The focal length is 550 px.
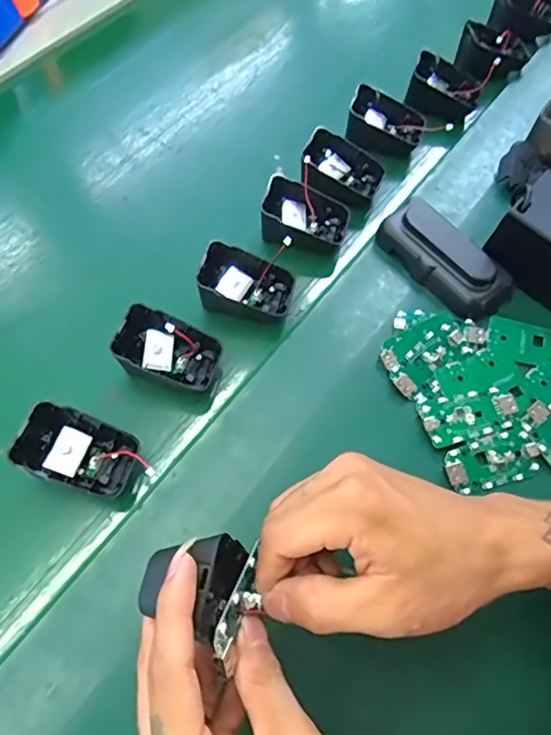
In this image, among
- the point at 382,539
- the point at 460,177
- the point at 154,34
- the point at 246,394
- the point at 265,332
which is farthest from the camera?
the point at 154,34

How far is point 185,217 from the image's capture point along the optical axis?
0.501 meters

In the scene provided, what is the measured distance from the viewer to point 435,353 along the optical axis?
38.7cm

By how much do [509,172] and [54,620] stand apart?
472mm

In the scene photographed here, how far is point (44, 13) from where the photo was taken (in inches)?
23.42

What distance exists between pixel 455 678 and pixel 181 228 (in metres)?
0.410

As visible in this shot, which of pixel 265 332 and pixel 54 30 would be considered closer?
pixel 265 332

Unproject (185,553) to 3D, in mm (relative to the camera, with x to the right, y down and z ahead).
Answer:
(-39, 79, 233)

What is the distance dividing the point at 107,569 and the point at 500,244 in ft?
1.157

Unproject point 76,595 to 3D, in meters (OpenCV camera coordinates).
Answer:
(-0.113, 0.130, 0.311)

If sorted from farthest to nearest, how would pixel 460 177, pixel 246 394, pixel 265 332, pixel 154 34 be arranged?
pixel 154 34, pixel 460 177, pixel 265 332, pixel 246 394

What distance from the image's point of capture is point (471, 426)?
1.196 feet

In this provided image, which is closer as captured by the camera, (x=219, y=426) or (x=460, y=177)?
(x=219, y=426)

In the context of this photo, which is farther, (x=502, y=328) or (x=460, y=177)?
(x=460, y=177)

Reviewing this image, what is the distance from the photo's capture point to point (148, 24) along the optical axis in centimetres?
72.4

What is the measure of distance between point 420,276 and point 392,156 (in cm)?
13.8

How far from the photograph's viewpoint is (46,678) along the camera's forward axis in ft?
0.950

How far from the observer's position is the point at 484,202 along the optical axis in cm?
47.6

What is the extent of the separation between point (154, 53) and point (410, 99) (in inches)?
16.29

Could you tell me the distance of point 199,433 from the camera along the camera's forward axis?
0.366m

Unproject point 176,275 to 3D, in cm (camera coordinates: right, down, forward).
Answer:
(-9.4, -8.8, 52.2)

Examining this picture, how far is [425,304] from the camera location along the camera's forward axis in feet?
1.362

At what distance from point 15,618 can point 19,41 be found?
0.558 m
